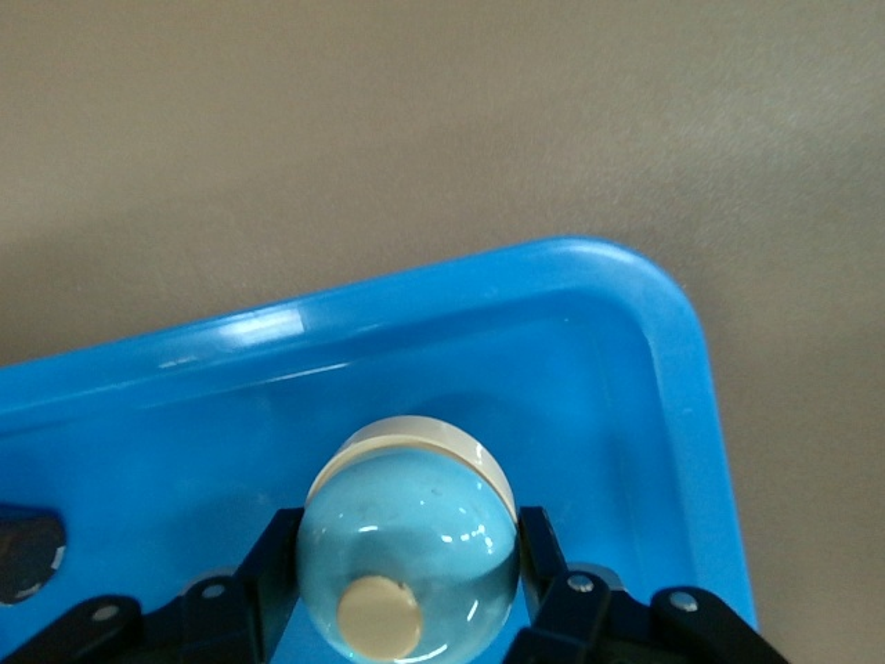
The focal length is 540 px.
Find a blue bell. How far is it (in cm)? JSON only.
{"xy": [408, 547], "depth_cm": 12.1}
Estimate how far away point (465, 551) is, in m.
0.123
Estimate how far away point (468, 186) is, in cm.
17.3
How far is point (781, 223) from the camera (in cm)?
16.3
